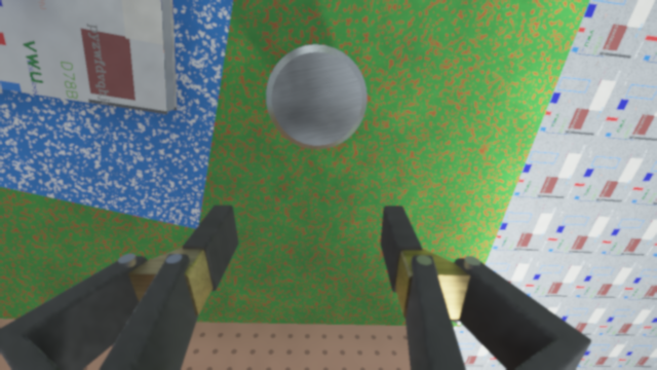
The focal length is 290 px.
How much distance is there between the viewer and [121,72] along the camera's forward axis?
258mm

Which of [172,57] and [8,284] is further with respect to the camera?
[8,284]

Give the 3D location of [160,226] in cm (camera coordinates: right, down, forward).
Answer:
(-20.7, 5.1, 35.2)

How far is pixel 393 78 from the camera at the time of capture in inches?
11.66

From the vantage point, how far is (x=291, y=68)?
17.4 cm

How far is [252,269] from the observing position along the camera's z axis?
1.269 feet

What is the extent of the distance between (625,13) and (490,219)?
137.0 centimetres

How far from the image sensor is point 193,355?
19.41 inches

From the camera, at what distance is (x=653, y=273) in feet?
5.500

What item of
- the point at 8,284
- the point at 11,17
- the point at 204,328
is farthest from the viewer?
the point at 204,328

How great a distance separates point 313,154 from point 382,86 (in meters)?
0.104

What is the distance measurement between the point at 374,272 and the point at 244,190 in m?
0.211

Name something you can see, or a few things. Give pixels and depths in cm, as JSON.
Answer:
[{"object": "can", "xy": [316, 97], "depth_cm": 18.2}]

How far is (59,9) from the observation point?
0.775ft

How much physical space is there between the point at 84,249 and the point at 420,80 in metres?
0.449

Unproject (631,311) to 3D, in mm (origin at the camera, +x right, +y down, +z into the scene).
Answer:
(1919, 802, 1803)

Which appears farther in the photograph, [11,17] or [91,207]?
[91,207]

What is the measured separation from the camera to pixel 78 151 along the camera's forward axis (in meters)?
0.308
